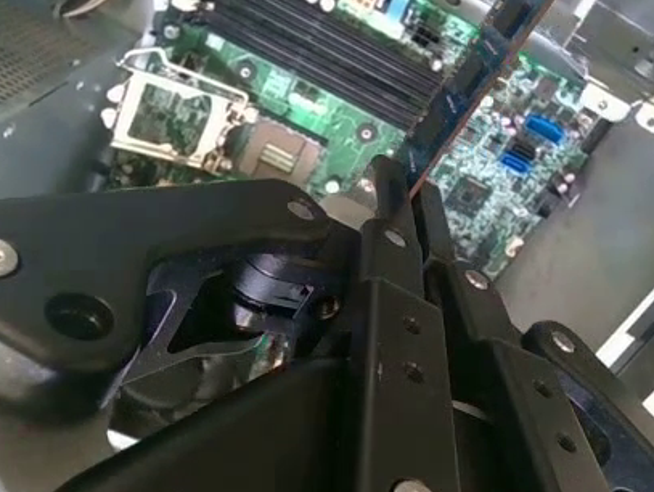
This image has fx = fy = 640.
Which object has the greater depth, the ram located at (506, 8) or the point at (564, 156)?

The point at (564, 156)

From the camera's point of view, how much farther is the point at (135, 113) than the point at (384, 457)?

Approximately 0.296 meters

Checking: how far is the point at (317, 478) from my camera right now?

Approximately 0.071 meters

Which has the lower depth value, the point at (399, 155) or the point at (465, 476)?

The point at (465, 476)

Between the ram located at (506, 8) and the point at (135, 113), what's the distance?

Approximately 0.267 meters

